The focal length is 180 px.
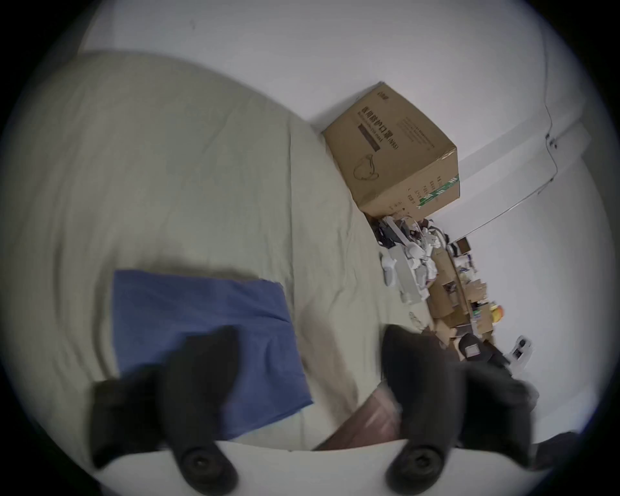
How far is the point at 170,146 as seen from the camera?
23.5cm

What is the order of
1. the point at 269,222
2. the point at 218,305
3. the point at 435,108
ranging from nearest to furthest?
1. the point at 218,305
2. the point at 269,222
3. the point at 435,108

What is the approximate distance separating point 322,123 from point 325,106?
12.0 cm

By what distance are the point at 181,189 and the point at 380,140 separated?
81.3cm

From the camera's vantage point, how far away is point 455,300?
1.26 m

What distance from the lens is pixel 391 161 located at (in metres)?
0.67

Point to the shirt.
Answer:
(201, 321)

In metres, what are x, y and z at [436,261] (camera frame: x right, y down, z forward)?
(1.114, 0.111, 1.376)

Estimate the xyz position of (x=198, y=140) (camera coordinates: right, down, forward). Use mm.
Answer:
(-228, -221, 288)

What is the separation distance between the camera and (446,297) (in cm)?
125.7

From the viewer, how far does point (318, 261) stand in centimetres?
39.5

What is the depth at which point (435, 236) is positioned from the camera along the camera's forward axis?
3.455ft

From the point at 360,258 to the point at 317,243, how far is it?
0.19 m

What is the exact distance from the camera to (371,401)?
0.31 metres

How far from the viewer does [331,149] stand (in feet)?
2.99

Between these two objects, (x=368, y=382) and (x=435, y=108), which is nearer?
(x=368, y=382)

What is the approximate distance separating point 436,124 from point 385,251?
122.3cm
